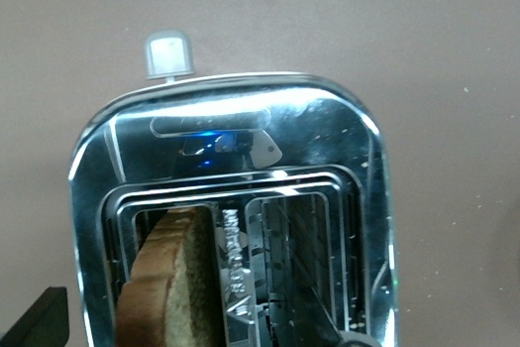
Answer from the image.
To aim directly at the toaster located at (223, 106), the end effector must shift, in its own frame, up.
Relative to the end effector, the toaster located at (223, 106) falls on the right.
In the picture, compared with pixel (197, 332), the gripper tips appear higher.
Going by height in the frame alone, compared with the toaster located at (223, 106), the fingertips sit lower.
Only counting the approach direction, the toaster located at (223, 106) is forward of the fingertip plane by 0.01 m.
